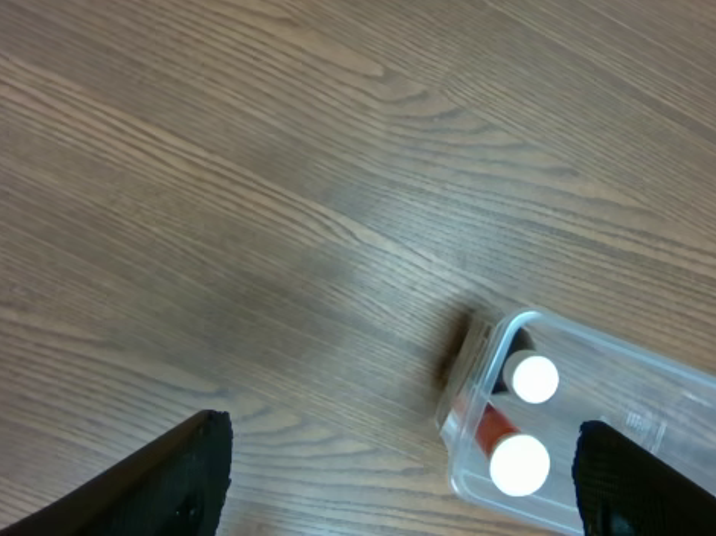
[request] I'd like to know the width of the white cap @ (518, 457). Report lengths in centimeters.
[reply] 3.4 cm wide.
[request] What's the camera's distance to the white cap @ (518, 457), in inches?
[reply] About 11.0 in from the camera.
